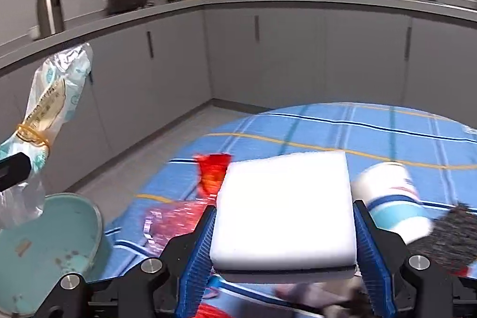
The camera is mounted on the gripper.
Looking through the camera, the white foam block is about 10.5 centimetres away.
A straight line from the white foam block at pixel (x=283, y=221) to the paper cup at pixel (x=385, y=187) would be 18.1 centimetres long.
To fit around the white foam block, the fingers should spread 5.3 centimetres.
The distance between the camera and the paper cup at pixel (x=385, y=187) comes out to 25.7 centimetres.
